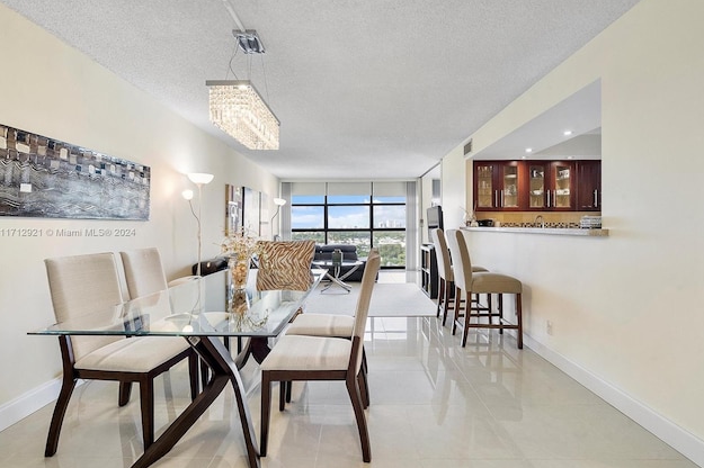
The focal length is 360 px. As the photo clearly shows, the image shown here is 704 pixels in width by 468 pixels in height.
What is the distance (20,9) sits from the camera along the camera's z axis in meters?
2.12

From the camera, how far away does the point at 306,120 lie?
169 inches

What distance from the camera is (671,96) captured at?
1.89 meters

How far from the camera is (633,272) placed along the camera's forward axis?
2.15 meters

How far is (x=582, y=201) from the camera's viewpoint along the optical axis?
513cm

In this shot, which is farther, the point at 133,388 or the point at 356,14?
the point at 133,388

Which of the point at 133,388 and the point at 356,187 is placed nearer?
the point at 133,388

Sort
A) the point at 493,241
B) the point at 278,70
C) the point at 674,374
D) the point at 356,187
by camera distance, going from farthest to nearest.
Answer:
the point at 356,187 → the point at 493,241 → the point at 278,70 → the point at 674,374

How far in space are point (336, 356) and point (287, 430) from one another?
602 millimetres

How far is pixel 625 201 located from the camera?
222 cm

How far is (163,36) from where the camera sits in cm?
241

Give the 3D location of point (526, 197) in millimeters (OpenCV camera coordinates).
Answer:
(2534, -531, 5198)

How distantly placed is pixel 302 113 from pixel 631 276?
3.33 meters

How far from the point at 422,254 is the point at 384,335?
10.8 feet

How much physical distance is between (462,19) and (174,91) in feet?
8.66

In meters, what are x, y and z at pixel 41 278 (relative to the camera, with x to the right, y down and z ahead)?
(-2.04, 0.29, 2.35)

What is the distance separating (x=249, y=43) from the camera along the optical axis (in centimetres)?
244

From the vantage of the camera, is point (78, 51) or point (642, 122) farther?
point (78, 51)

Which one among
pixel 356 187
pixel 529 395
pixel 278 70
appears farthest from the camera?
pixel 356 187

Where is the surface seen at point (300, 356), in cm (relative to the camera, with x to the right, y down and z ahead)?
(-27, 63, 184)

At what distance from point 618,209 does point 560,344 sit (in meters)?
1.27

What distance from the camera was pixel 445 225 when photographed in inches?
247

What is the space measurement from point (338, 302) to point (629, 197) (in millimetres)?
4070
